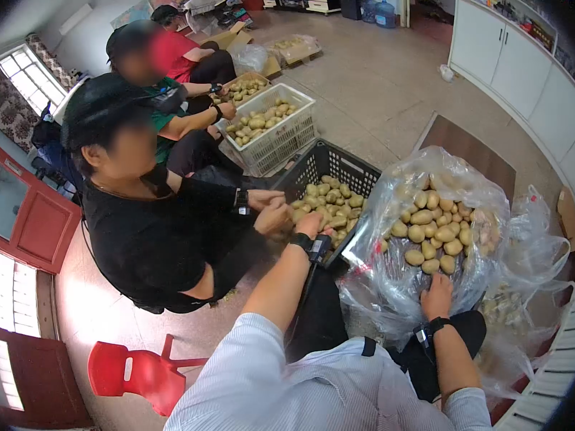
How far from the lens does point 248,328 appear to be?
0.318 metres

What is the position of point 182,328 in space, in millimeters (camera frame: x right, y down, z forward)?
(-541, 588, 947)

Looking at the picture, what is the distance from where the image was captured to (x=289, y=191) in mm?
971

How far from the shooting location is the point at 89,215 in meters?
0.350

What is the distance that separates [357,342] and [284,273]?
297 millimetres

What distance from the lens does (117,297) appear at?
3.624ft

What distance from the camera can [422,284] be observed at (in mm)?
594

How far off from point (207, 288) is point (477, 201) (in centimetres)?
86.6

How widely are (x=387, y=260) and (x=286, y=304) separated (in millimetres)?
415

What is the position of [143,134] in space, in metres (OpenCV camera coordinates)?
(-0.290, -0.167, 0.358)

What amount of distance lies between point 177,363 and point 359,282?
0.759 meters

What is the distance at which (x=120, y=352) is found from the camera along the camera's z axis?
0.579 meters

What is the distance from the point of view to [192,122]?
0.817 m

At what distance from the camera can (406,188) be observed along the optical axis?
1.967ft

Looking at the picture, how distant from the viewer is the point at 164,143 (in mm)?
926

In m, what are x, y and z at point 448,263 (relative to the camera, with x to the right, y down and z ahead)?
(0.525, 0.152, 0.567)

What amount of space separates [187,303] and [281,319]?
416mm
